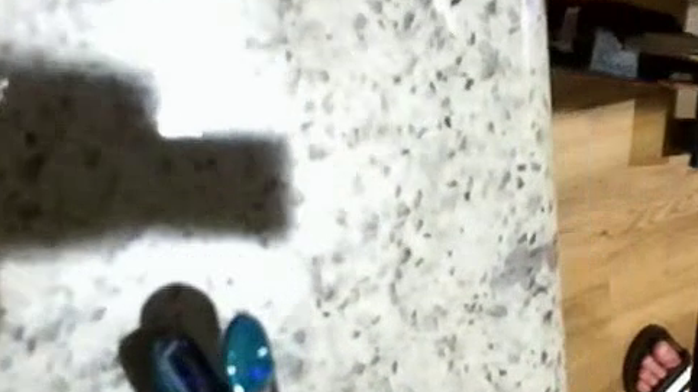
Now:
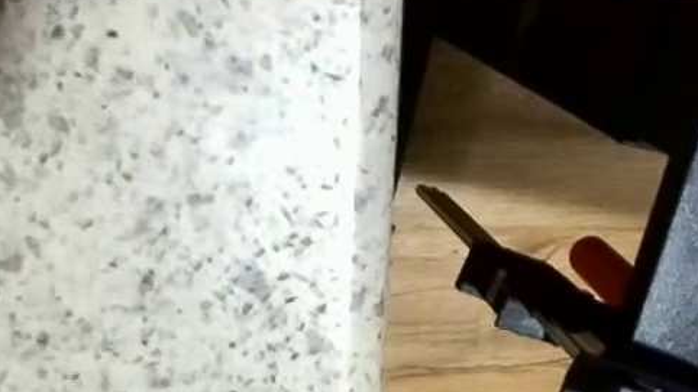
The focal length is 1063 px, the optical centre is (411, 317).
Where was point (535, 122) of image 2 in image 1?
hidden
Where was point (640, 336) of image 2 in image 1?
out of view
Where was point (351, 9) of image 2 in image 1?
out of view
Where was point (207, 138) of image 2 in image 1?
out of view
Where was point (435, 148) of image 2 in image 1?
hidden
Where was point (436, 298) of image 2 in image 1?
hidden
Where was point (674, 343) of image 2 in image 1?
out of view
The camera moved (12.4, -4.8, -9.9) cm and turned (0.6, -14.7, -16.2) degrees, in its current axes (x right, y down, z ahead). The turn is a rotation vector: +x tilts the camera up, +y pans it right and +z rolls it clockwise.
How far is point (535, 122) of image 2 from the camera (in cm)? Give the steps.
Match in image 1: hidden, so can't triangulate
Estimated depth ≈ 118.7 cm
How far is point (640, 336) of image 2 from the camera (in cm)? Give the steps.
Match in image 1: out of view, so can't triangulate
Estimated depth ≈ 36.8 cm
